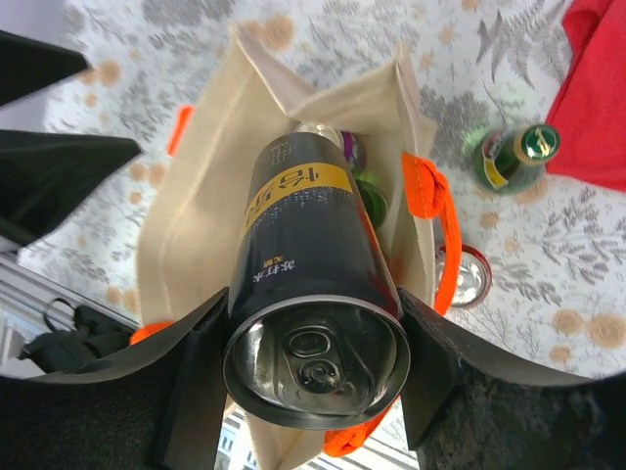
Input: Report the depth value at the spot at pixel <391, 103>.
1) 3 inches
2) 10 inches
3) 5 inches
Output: 2
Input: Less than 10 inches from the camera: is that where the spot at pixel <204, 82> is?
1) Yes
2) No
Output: 2
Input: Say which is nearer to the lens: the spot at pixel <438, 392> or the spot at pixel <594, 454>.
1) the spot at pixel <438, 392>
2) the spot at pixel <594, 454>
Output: 2
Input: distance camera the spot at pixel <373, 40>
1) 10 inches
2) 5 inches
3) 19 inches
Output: 3
